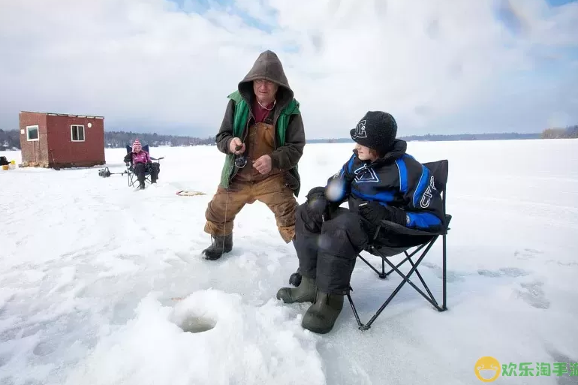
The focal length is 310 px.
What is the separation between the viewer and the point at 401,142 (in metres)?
2.22

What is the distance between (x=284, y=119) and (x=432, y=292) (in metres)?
2.01

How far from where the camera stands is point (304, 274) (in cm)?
232

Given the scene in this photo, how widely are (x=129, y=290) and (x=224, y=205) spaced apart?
1.14 metres

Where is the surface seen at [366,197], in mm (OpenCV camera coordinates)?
(574, 38, 2273)

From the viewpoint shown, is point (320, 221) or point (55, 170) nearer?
point (320, 221)

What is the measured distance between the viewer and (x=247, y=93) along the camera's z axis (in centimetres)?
302

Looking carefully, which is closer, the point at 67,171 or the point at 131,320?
the point at 131,320

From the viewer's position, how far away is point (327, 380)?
1585mm

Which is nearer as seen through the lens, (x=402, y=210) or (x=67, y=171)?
(x=402, y=210)

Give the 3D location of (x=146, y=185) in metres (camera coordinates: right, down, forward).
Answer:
(-4.52, -0.22, 9.70)

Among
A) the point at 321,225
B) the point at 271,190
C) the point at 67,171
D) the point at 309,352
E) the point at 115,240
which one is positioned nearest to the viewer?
the point at 309,352

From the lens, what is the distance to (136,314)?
213 centimetres

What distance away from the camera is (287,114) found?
9.79ft

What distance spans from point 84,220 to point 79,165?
16.8m

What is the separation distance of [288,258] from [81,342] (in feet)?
6.43

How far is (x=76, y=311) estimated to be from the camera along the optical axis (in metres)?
2.18

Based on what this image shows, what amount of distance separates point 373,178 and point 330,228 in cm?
52

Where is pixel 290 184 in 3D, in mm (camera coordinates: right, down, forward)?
(14, -86, 3175)

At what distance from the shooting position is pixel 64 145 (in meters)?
17.8

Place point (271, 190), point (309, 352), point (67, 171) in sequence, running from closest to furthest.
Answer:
1. point (309, 352)
2. point (271, 190)
3. point (67, 171)

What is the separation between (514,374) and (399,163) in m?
1.33

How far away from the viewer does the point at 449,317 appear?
2171 millimetres
